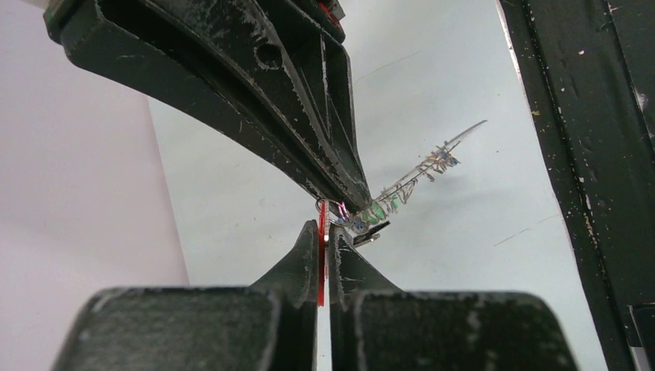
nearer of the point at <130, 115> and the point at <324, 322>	the point at <324, 322>
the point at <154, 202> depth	72.7 cm
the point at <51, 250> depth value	56.1 cm
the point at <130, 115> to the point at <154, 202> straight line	20.1 cm
